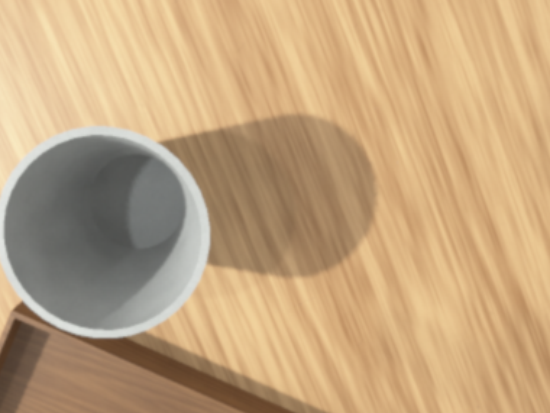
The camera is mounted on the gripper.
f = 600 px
the cup at column 102, row 232 range from camera:
295 millimetres
distance camera to the point at column 332, row 323:
317 millimetres
the point at column 387, row 248 z-depth:
314 millimetres
